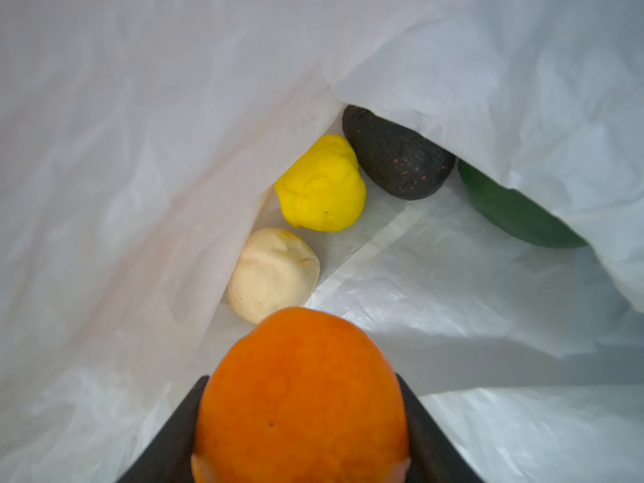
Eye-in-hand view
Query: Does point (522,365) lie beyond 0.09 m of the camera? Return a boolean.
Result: True
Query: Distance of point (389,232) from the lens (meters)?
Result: 0.224 m.
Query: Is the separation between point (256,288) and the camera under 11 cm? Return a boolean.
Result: False
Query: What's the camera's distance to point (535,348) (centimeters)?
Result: 18.3 cm.
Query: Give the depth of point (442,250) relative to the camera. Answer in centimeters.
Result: 20.9 cm.
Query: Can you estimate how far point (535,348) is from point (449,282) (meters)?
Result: 0.059 m.
